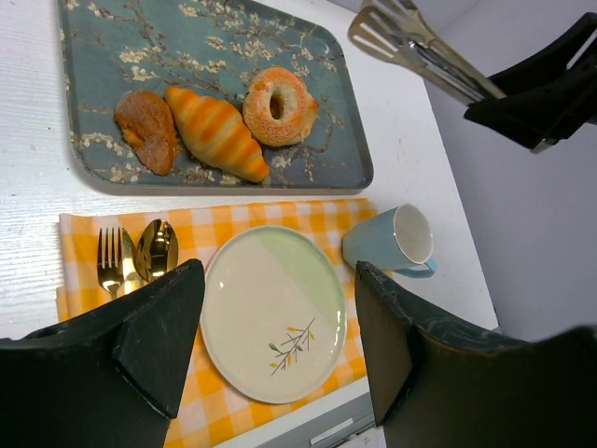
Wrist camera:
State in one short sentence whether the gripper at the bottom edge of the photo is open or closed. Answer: The gripper is open.
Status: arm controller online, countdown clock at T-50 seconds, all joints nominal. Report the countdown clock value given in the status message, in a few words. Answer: T-50 seconds
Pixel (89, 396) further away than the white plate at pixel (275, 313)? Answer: Nope
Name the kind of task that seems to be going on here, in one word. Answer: Serving
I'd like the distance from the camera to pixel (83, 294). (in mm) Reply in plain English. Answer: Approximately 327 mm.
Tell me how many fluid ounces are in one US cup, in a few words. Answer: 8 fluid ounces
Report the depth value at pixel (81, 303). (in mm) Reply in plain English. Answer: Around 324 mm.
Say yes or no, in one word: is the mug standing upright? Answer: No
